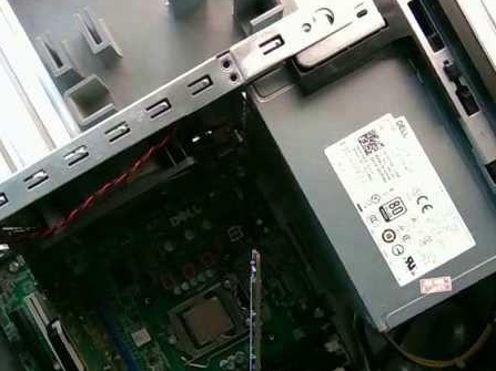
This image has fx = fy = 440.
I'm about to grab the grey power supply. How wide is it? Probably around 0.08 m.
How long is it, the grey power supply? Best guess, 0.12 m.
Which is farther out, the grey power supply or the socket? My answer is the socket.
